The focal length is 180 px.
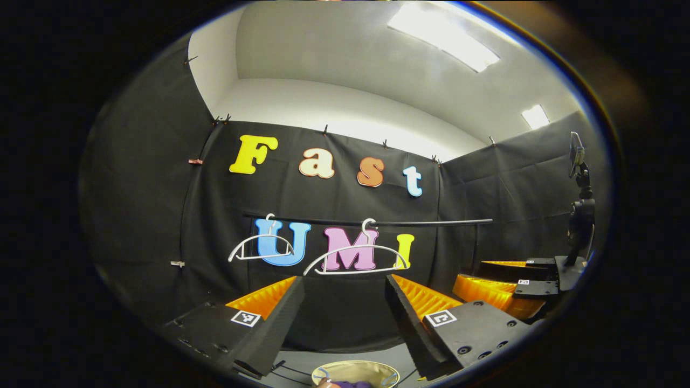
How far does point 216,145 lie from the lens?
3.081 ft

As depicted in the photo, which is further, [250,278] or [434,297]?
[250,278]

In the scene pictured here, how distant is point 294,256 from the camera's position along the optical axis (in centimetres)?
89.8

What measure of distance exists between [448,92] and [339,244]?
2450 millimetres

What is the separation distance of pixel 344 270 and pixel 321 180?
0.669 m

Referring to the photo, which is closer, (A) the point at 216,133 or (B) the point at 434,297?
(B) the point at 434,297

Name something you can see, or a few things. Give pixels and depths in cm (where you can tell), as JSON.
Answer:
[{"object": "purple garment", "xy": [350, 385]}, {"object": "black rail", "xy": [373, 223], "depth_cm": 52.6}]

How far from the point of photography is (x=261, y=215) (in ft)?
2.105

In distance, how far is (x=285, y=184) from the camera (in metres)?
1.018

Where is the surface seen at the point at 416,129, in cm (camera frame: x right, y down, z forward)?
(89.5, -96.1, 186.9)

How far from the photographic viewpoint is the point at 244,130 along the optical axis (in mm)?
1038

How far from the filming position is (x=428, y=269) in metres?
1.109

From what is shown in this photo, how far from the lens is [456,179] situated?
3.546 ft

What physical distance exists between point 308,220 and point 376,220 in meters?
0.635

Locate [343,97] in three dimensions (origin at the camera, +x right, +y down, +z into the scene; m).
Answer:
(-0.021, -1.402, 1.809)

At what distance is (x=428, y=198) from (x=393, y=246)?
539mm

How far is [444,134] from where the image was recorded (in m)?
1.962

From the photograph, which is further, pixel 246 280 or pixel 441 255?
pixel 441 255
